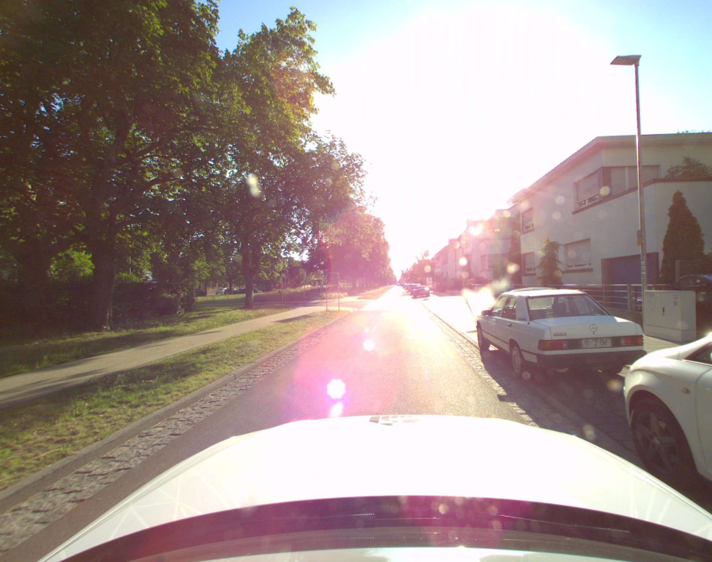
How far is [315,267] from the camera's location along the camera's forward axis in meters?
50.8

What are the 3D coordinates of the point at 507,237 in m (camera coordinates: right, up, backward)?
(16.19, 4.55, -36.32)

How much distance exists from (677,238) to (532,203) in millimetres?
16328

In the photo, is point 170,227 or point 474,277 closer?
point 170,227

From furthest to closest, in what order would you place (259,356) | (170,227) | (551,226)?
1. (551,226)
2. (170,227)
3. (259,356)

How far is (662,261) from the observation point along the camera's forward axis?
338 inches

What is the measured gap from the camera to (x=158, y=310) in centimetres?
1686

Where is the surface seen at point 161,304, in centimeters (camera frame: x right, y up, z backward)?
(-854, -105, -1688)

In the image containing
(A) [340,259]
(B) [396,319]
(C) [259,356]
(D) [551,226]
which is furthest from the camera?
(A) [340,259]

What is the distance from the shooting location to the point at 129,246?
35.8 feet

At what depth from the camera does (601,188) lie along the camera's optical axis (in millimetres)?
15278

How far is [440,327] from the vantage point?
12.4 meters

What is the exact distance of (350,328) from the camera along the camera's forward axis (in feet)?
42.3

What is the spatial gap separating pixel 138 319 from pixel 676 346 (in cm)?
1649

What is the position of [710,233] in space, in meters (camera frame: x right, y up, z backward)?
(12.85, 1.69, -11.57)

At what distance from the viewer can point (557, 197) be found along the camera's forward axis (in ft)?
64.6

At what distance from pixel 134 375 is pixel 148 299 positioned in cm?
1193

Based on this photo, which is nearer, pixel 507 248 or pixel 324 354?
pixel 324 354

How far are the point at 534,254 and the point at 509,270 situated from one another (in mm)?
2076

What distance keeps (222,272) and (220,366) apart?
68.0 metres

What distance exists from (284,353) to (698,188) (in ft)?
50.0

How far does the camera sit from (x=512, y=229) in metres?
37.9

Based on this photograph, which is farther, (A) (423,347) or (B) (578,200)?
(B) (578,200)
